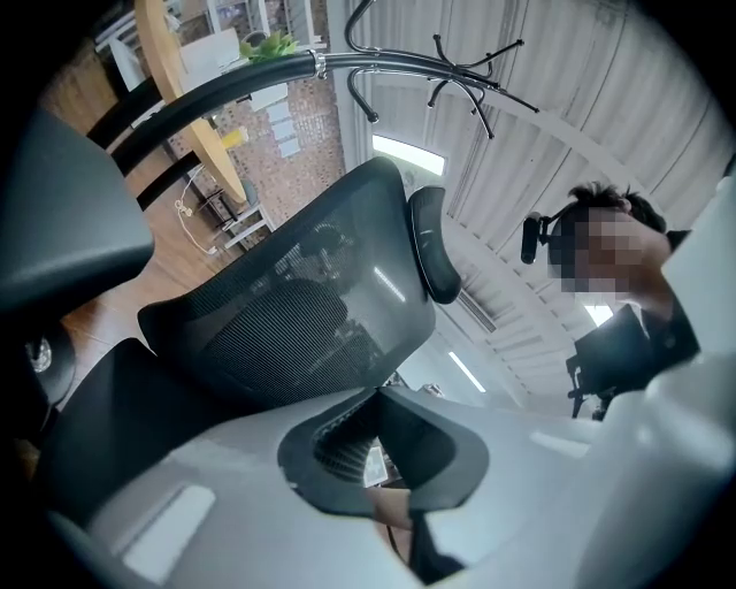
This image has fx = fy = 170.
### Camera-wise, the point at (261, 219) or the point at (481, 227), which is closer?
a. the point at (481, 227) b. the point at (261, 219)
a. the point at (481, 227)

### Camera-wise, the point at (528, 272) or the point at (442, 373), which is closer?
a. the point at (442, 373) b. the point at (528, 272)
b. the point at (528, 272)

### Camera-wise, the point at (340, 285) or the point at (423, 313), which is closer?
a. the point at (423, 313) b. the point at (340, 285)
b. the point at (340, 285)

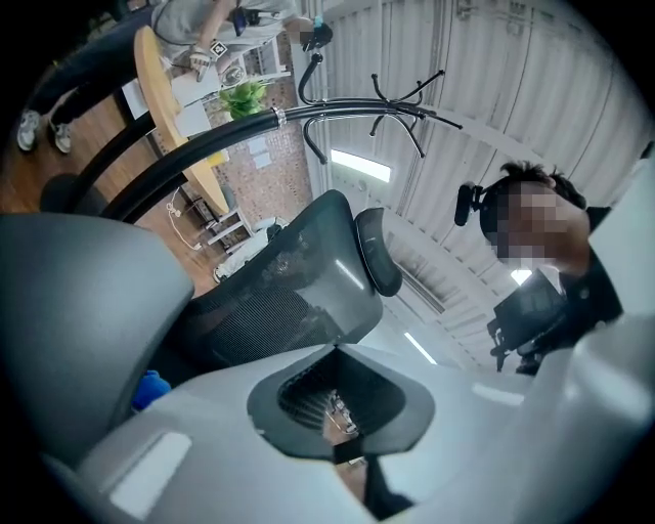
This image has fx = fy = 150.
### Camera-wise, the point at (286, 156) or the point at (325, 337), which is closer?
a. the point at (286, 156) b. the point at (325, 337)
b. the point at (325, 337)

### Camera-wise, the point at (256, 285) or the point at (405, 293), which is closer?
a. the point at (256, 285) b. the point at (405, 293)
a. the point at (256, 285)

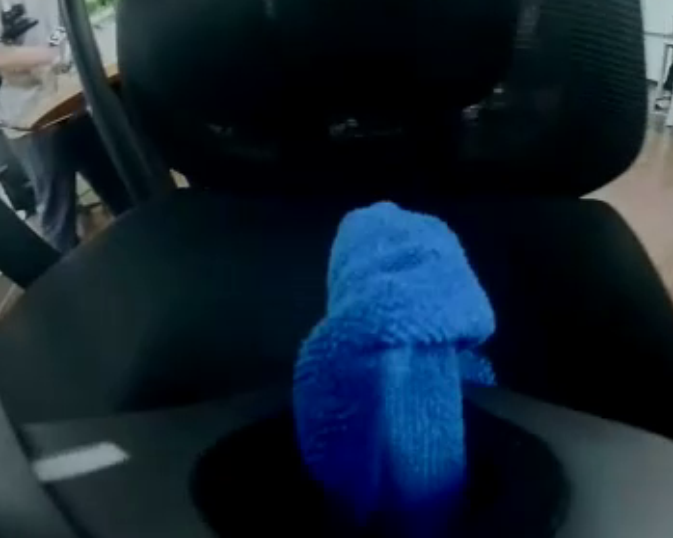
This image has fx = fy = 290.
### Camera-wise, the point at (348, 452) or the point at (625, 64), which is closer?
a. the point at (625, 64) b. the point at (348, 452)
b. the point at (348, 452)

### Camera-wise, the point at (434, 261) or the point at (577, 64), which is closer?
a. the point at (434, 261) b. the point at (577, 64)
a. the point at (434, 261)

